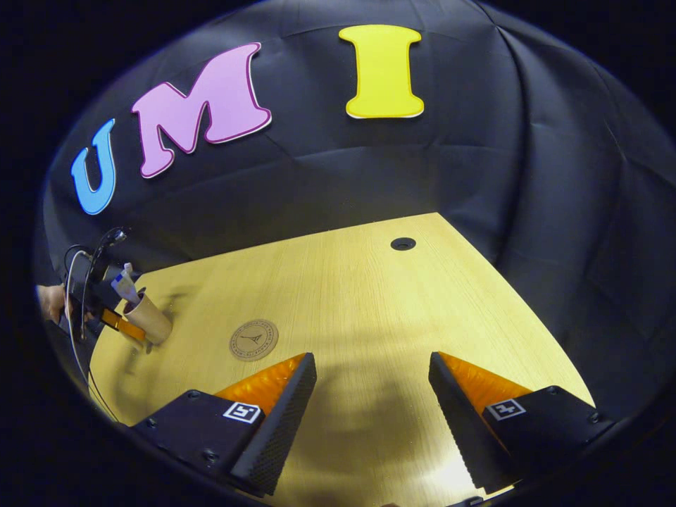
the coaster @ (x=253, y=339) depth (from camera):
0.315 meters.
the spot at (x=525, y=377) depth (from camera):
0.149 meters.
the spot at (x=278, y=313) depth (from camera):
0.360 meters.
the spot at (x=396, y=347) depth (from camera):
0.254 meters.
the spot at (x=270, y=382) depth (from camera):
0.104 meters.
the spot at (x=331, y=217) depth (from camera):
0.544 meters.
